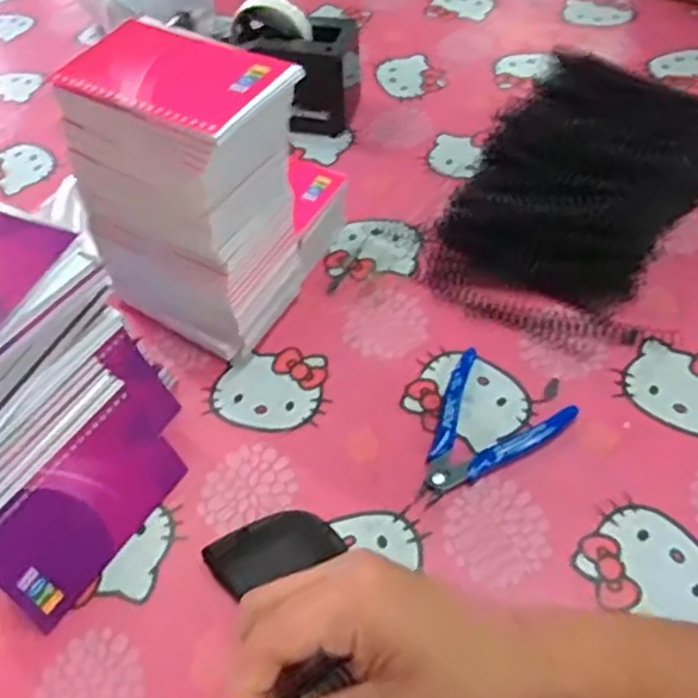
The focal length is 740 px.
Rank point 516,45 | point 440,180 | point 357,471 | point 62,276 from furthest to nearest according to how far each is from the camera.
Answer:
point 516,45 → point 440,180 → point 357,471 → point 62,276

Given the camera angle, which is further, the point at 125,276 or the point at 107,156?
the point at 125,276

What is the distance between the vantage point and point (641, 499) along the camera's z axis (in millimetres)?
499

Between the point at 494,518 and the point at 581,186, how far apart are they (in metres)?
0.268

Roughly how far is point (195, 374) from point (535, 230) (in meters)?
0.285

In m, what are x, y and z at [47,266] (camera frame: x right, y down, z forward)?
(-0.194, -0.053, 0.455)

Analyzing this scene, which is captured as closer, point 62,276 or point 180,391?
point 62,276

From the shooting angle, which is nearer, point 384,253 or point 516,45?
point 384,253

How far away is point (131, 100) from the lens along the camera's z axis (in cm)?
41.0

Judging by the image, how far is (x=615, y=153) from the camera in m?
0.589

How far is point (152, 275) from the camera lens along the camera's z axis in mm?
529

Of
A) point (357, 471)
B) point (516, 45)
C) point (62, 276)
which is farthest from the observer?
point (516, 45)

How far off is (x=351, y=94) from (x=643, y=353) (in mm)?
388

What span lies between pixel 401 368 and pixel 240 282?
0.142 meters

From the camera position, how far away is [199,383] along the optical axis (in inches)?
21.77

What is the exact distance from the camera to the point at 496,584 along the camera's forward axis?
0.462 m

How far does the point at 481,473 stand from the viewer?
0.504 meters

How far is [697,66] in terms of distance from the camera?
2.669 ft

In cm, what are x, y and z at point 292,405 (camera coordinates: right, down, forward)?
(-4.2, 3.9, 53.9)

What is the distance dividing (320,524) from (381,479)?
0.059 metres

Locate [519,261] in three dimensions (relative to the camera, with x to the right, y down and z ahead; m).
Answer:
(0.133, -0.071, 0.592)

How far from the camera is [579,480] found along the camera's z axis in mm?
503

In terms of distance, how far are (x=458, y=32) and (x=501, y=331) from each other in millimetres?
456
